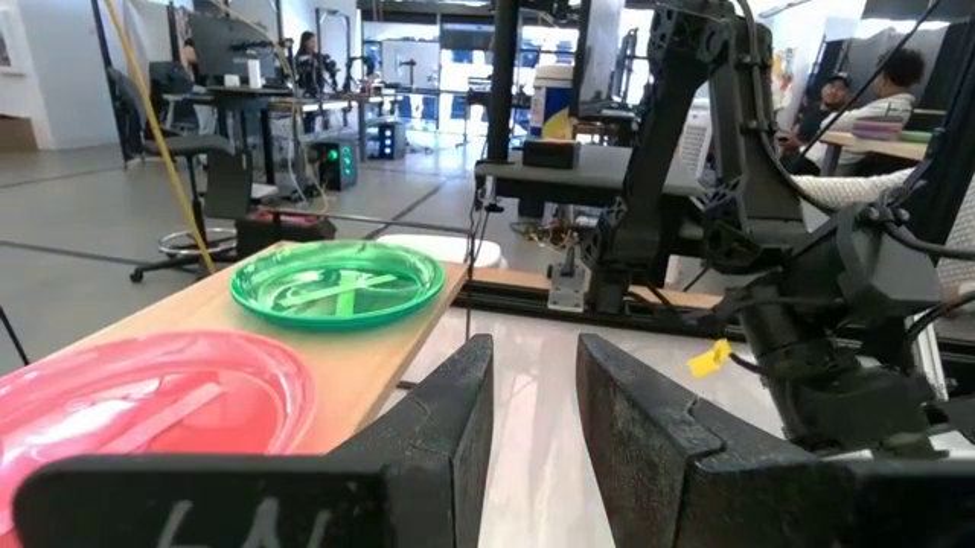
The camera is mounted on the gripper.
<question>which way to nudge the arm for the pink plate @ (x=145, y=402), left or right</question>
<answer>Left.</answer>
<question>if the hand moves 50 millimeters straight ahead, does it still fall short of the pink plate @ (x=145, y=402)
Write 1 for yes and 0 for no.</question>
<answer>1</answer>
<question>Camera frame question: should the TCP go up or down to point at the pink plate @ (x=145, y=402)?</question>
<answer>Down.</answer>
